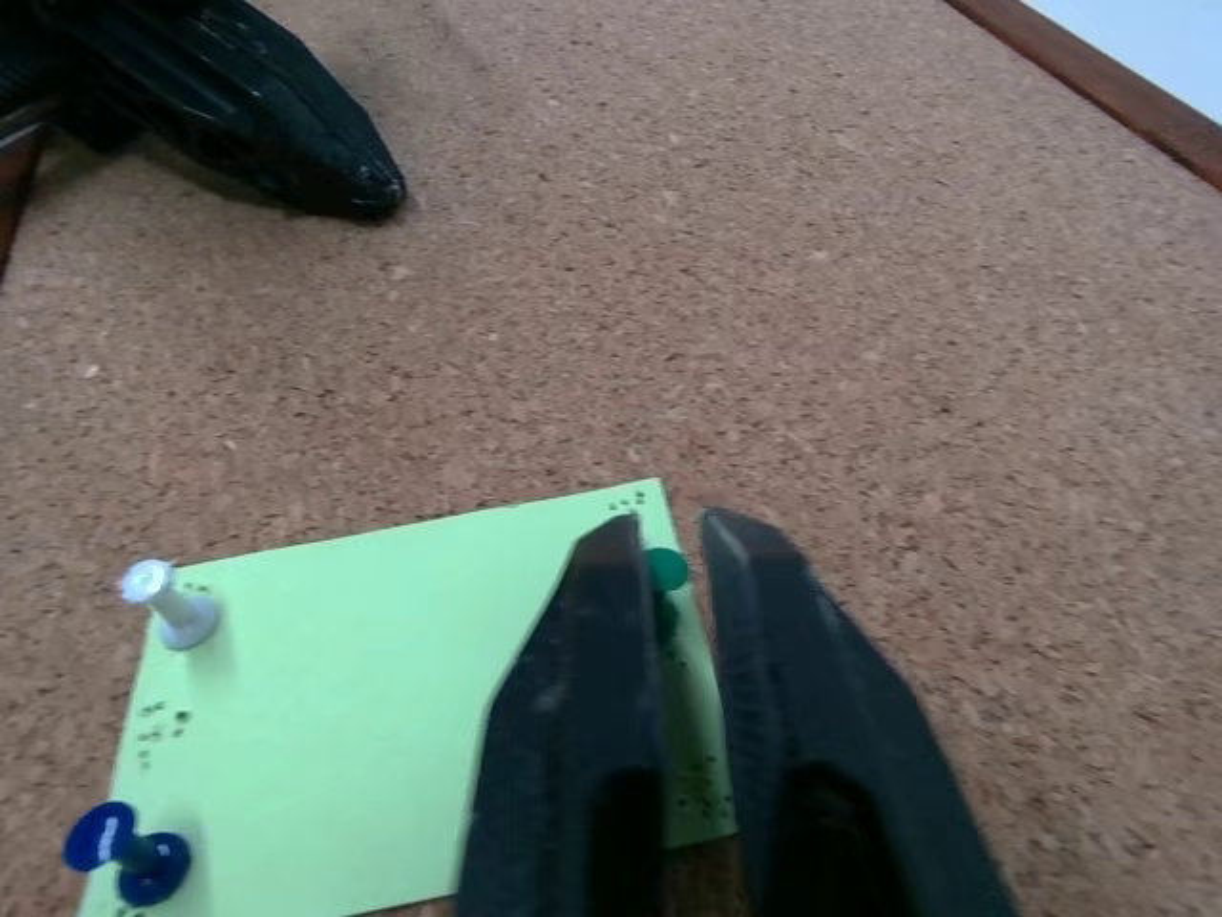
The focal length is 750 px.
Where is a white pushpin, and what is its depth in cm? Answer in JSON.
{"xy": [188, 616], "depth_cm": 10.1}
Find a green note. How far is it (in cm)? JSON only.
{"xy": [302, 744], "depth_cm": 9.4}
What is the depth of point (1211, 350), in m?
0.136
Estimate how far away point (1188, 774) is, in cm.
9.1
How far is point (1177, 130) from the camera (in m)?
0.180
